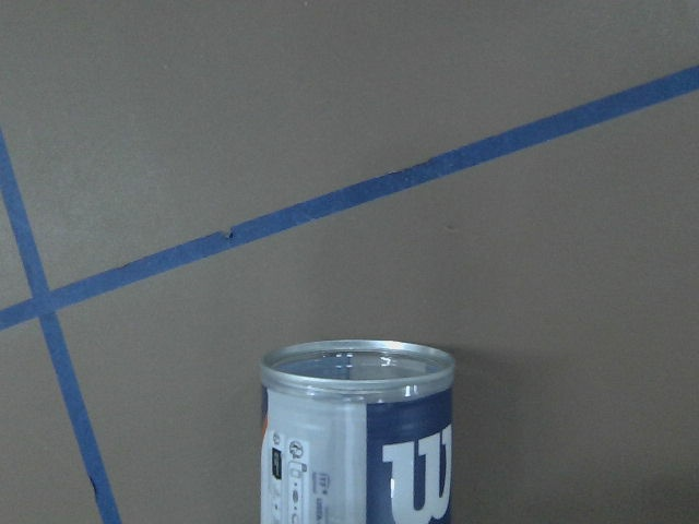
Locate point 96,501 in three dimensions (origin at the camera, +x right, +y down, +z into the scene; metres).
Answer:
(-0.128, 0.120, 0.255)

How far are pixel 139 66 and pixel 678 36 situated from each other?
0.251 m

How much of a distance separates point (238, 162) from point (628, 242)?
0.183 meters

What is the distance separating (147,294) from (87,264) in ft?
0.115

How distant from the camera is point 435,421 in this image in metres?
0.185

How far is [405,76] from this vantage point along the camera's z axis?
236 mm

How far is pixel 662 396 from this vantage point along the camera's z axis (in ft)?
0.731

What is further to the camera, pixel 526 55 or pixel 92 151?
pixel 92 151

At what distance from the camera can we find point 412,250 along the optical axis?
0.236 m

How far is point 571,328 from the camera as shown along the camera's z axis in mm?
227

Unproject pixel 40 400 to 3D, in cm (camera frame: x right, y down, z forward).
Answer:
(-15.8, 7.0, 25.8)

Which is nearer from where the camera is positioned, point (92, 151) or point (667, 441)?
point (667, 441)

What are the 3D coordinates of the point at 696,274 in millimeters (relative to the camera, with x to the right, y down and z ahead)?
(152, 5, 221)

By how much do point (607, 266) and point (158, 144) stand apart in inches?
8.62

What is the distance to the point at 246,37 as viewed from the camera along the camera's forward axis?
0.804ft

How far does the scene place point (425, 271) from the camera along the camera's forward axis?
23.5 cm

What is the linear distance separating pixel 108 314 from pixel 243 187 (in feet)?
0.308

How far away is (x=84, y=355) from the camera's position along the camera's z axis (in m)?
0.256

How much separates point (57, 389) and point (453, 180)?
0.223m

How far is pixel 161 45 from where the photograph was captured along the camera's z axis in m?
0.250
